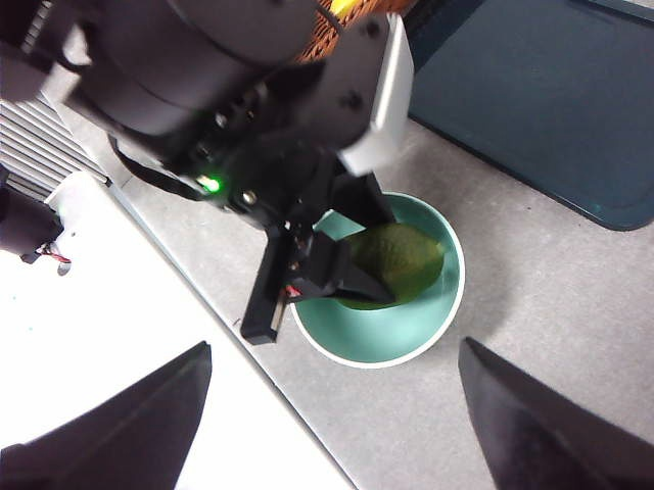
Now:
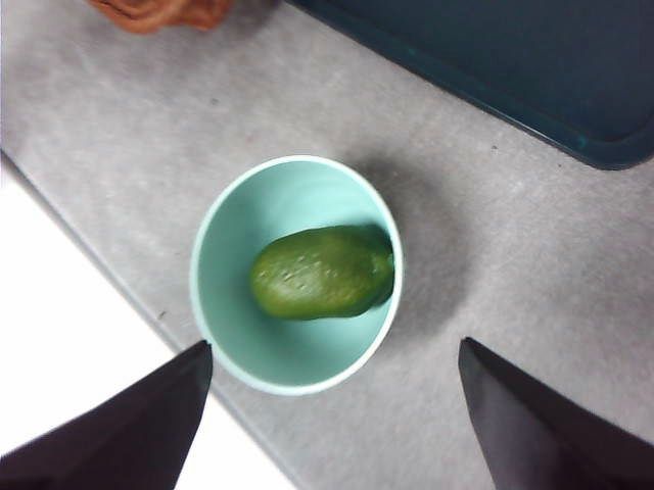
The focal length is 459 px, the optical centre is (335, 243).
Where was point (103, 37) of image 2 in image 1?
hidden
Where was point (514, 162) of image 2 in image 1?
[544, 220]
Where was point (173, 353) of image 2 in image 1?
[242, 355]
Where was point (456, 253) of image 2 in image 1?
[496, 284]
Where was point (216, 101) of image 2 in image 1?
hidden
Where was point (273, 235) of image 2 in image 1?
hidden
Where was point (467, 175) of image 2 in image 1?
[507, 226]
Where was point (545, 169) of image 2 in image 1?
[568, 227]
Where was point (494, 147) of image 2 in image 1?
[528, 208]
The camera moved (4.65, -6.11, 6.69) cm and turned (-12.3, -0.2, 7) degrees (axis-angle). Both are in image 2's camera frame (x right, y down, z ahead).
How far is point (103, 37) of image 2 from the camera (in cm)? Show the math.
In image 1: hidden, so can't triangulate
Estimated depth ≈ 38.7 cm
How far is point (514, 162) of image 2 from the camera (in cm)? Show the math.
In image 1: (544, 220)
Lens distortion: small
With the camera's turn undone = (544, 220) rotated by (12.3, 0.2, -7) degrees = (544, 92)
Parallax in y = 92 - 162 = -70 px
Pixels from centre = 92 - 243 = -151 px
Depth = (focal length × move down - pixels from centre × move ahead) / parallax = (459 × (-6.11) - (-151) × 6.69) / (-70) = (-2804.49 - (-1010.19)) / (-70) = -1794.3 / (-70) = 25.6 cm
